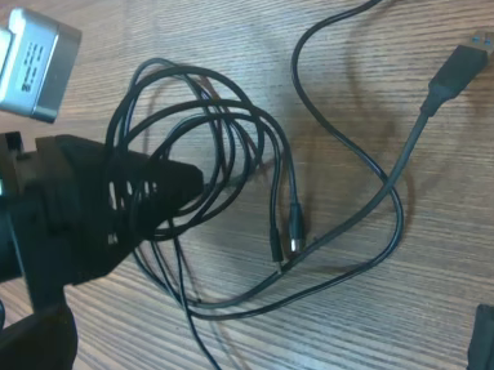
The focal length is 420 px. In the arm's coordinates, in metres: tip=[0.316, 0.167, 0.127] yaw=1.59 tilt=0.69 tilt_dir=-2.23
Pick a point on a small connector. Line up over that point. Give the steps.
Small connector: pixel (466, 63)
Going straight down, the gripper lands at: (428, 240)
Gap right in the picture ~ 0.020 m
Gap up in the picture ~ 0.083 m
Picture right, in the arm's axes = (cos(yaw), sin(yaw)) = (cos(1.59), sin(1.59)) = (-0.019, 1.000)
Picture up, in the arm's axes = (-sin(yaw), cos(yaw)) = (-1.000, -0.019)
Move = gap right * picture right + gap up * picture up = 0.020 * (-0.019, 1.000) + 0.083 * (-1.000, -0.019) = (-0.083, 0.018) m
New position = tip + move = (0.316, 0.167) + (-0.083, 0.018) = (0.233, 0.185) m
Distance to move = sqrt((-0.083)**2 + 0.018**2) = 0.085 m
Lined up before moving (within 0.02 m)? 0.085 >= 0.02, so no
